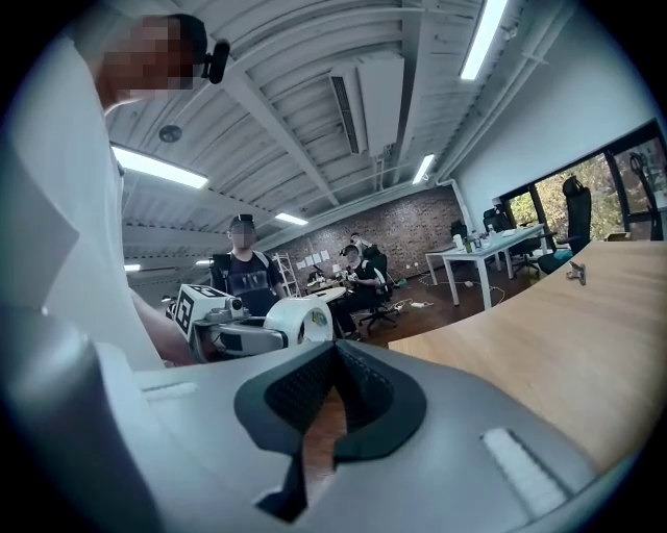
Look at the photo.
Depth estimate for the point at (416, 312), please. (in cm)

The point at (416, 312) sits about 206.0 cm away.

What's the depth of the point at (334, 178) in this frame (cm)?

It's roughly 309.2 cm from the lens.

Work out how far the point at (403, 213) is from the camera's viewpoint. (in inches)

Around 151.6 in.

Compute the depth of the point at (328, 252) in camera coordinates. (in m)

Its depth is about 4.364 m.

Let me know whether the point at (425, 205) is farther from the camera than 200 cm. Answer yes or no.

yes

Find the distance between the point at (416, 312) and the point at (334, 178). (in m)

They're about 2.963 m apart.

